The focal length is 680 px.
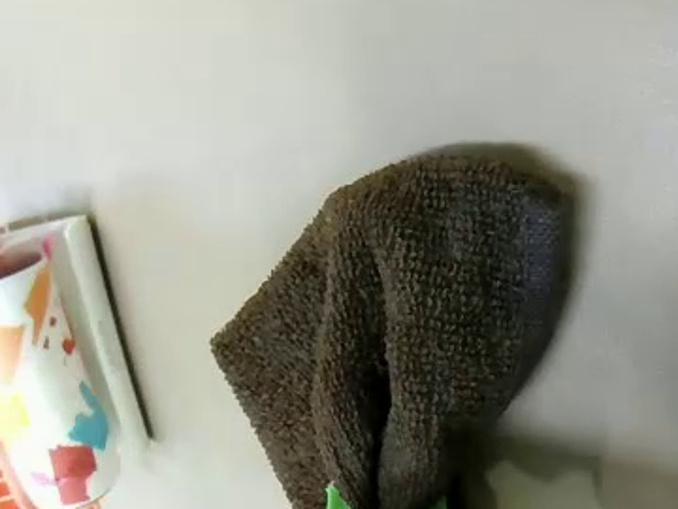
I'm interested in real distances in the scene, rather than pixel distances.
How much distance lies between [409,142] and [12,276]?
17.8cm

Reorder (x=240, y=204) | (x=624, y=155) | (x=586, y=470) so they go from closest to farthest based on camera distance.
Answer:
(x=624, y=155) < (x=586, y=470) < (x=240, y=204)

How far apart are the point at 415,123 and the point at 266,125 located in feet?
0.163

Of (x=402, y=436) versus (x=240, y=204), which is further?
(x=240, y=204)

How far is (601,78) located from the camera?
0.108 metres

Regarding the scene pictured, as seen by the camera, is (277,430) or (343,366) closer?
(343,366)

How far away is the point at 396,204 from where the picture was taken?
0.125 meters

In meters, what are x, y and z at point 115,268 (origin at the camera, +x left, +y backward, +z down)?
(0.091, -0.272, 0.005)

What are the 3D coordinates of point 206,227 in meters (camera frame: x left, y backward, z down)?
(0.041, -0.212, -0.009)

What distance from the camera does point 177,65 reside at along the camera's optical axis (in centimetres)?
20.0

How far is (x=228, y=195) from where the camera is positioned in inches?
7.77

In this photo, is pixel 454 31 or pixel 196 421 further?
pixel 196 421

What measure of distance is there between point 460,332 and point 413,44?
0.059 metres

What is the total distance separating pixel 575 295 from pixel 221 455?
0.170 m

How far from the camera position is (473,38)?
125 millimetres

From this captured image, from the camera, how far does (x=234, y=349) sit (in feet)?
0.556

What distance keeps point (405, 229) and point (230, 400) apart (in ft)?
0.430

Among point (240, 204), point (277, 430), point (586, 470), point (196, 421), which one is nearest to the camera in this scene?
point (586, 470)

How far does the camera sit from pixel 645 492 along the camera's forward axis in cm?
12.1

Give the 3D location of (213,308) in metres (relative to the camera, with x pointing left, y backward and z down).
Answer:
(0.041, -0.222, 0.017)

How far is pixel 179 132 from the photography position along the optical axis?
0.684 ft

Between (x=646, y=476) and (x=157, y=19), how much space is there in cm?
18.4

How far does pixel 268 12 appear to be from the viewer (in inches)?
6.47
